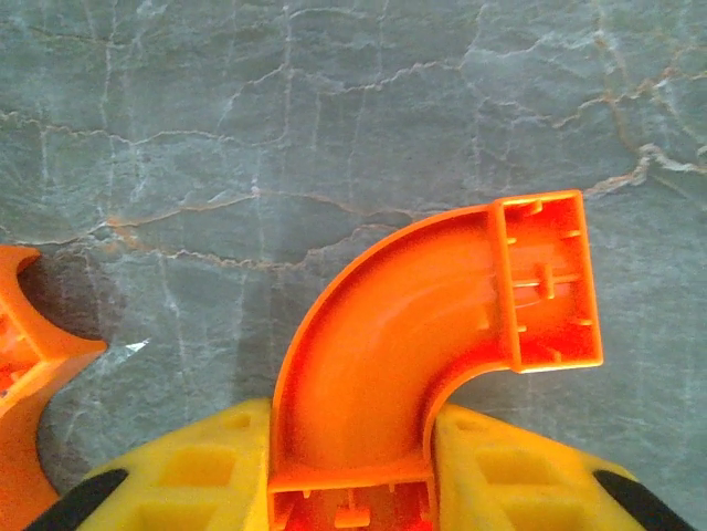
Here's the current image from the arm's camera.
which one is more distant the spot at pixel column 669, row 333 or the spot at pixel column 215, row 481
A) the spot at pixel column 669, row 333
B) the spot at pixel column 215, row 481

A

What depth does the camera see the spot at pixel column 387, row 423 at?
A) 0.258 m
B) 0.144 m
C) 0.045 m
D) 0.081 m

D

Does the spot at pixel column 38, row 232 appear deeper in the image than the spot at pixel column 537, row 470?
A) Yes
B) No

A

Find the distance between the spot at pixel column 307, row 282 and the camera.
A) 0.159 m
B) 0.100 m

B

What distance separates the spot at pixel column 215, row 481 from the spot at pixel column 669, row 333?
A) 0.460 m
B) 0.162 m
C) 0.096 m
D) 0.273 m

C

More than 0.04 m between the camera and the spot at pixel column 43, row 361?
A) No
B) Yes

B

